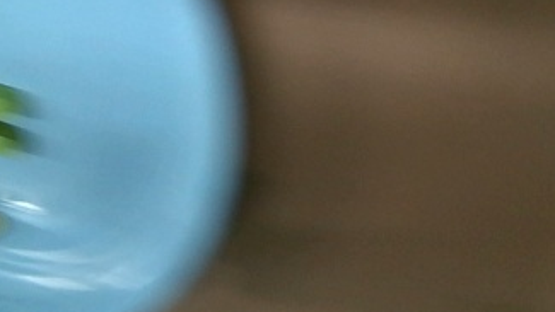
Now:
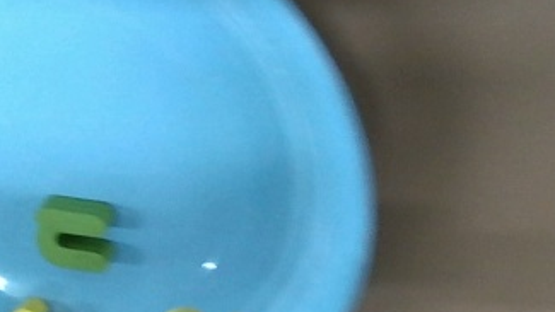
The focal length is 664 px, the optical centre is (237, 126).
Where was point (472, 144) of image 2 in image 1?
[377, 76]
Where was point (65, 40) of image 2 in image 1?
out of view
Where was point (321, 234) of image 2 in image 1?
[204, 149]
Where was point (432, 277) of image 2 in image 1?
[335, 222]
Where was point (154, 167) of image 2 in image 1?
[63, 60]
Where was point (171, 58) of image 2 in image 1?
out of view
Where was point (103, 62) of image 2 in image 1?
out of view
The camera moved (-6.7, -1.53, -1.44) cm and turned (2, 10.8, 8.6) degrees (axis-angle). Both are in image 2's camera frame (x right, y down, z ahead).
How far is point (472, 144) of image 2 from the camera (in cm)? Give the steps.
In image 1: (377, 76)
Lens distortion: small
Without the rotation = (377, 76) rotated by (-2, -10.8, -8.6) degrees = (243, 89)
Disparity in x = 243 - 472 = -229 px
Pixels from centre = 243 - 237 = 6 px
Depth = (focal length * move right - pixels from centre * move ahead) / disparity = (664 * (-6.7) - 6 * (-1.44)) / (-229) = (-4448.8 - (-8.64)) / (-229) = -4440.16 / (-229) = 19.4 cm
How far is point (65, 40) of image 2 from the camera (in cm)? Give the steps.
In image 1: out of view, so can't triangulate
Estimated depth ≈ 19.1 cm
